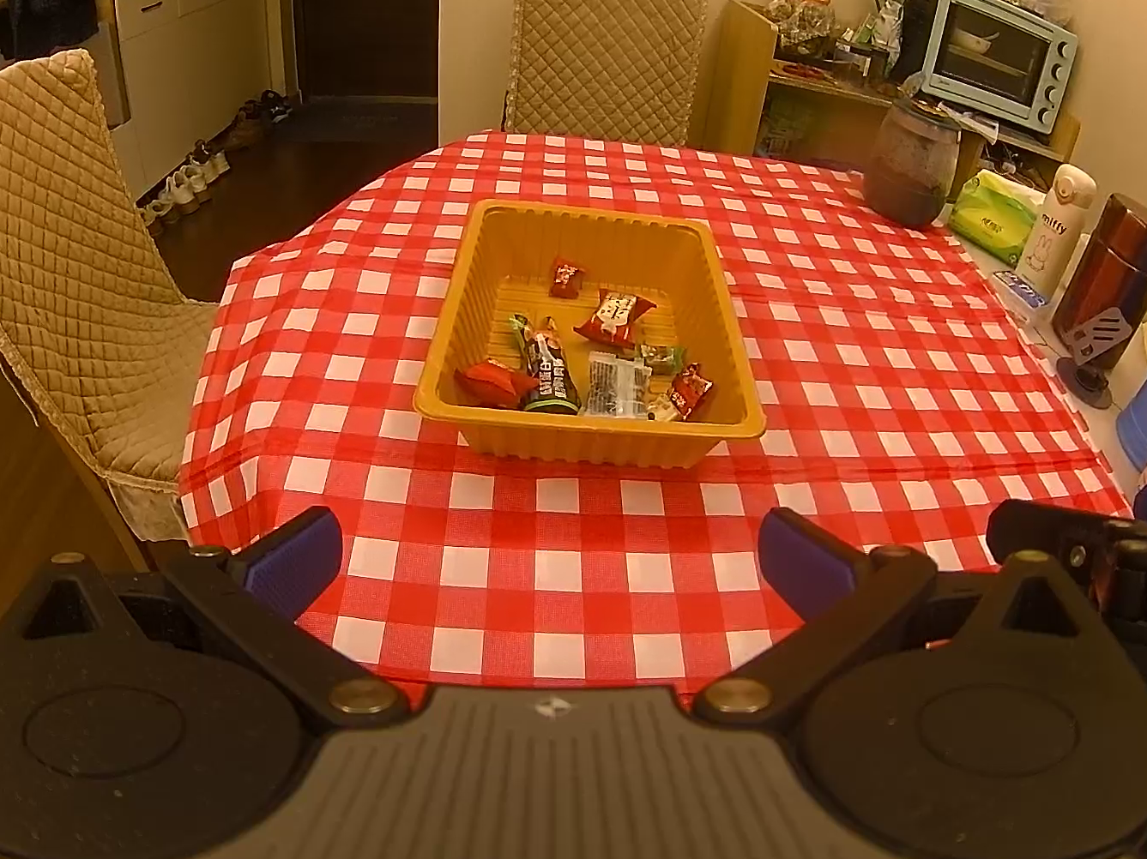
**Question:** Estimate the true distance between the packet located at (618, 312) and the yellow ribbed plastic tray located at (665, 261). Report lengths in m. Return JSON.
**Answer:** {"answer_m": 0.100}

**Question:** What distance separates the yellow ribbed plastic tray located at (665, 261) from the camera (m)? Return JSON.
**Answer:** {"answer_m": 0.589}

**Question:** Is the yellow ribbed plastic tray located at (665, 261) more than 0.1 m in width? Return JSON.
**Answer:** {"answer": true}

